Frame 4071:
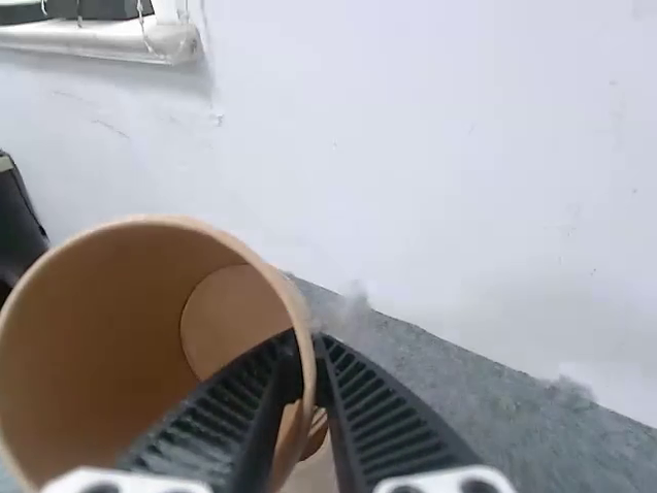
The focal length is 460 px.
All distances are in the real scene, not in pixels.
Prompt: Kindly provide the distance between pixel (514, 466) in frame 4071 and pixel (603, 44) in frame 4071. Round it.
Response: 29 cm.

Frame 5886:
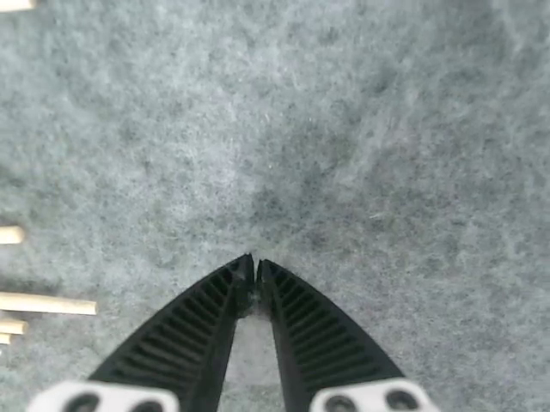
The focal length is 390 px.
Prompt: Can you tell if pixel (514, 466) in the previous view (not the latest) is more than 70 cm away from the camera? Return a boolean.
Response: False

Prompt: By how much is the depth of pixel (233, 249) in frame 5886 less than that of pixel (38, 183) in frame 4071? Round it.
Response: 79 cm.

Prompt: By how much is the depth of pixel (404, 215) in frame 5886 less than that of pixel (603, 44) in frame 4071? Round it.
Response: 15 cm.

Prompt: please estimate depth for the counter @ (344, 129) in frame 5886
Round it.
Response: 12 cm.

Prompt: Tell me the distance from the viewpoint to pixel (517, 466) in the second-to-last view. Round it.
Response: 34 cm.

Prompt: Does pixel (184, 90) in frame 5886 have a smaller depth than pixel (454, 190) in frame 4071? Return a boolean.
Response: True

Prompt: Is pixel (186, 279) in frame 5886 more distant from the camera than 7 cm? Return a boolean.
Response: True

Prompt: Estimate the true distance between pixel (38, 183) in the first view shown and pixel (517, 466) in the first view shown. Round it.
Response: 95 cm.

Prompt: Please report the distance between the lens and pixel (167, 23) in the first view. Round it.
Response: 49 cm.

